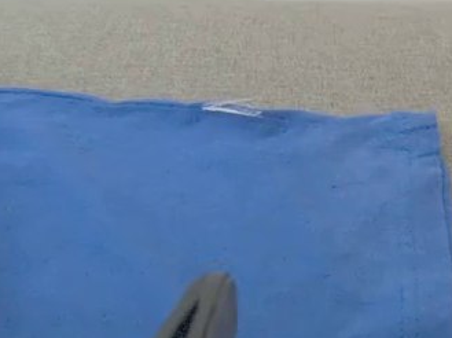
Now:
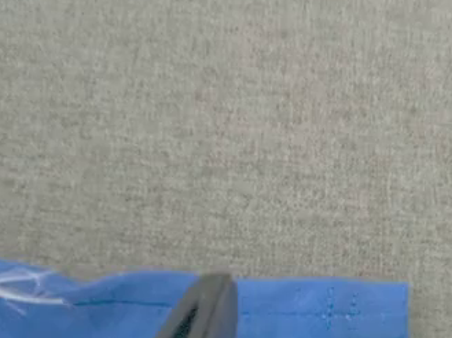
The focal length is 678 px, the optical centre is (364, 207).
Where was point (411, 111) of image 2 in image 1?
out of view
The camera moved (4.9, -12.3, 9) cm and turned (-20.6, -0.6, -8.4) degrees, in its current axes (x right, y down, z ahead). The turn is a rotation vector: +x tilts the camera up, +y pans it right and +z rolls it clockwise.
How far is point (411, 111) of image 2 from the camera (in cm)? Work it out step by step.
Same point in image 1: out of view, so can't triangulate
Depth ≈ 19.0 cm
